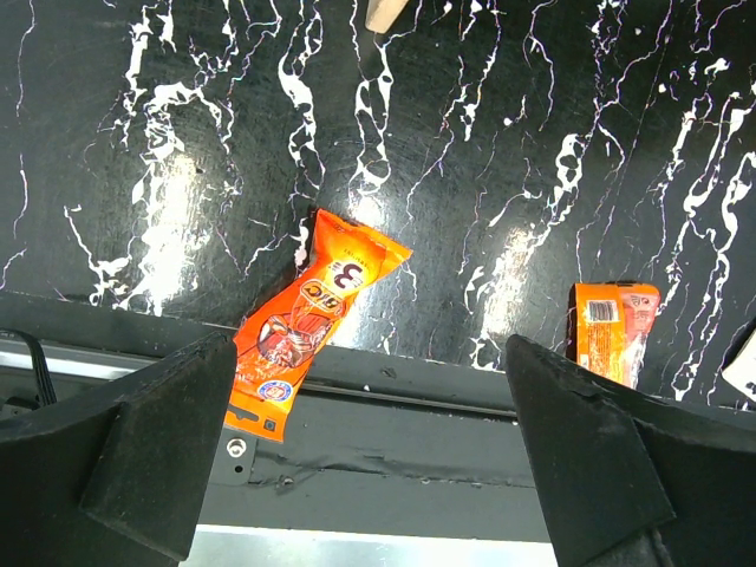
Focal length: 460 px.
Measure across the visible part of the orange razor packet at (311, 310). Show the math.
True size ≈ 18.4 cm
Edges: (235, 427), (368, 226)
Size in pixels = √((368 − 235)² + (427 − 226)²) = 241 px
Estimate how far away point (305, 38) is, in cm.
30.7
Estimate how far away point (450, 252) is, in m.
0.360
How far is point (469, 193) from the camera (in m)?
0.353
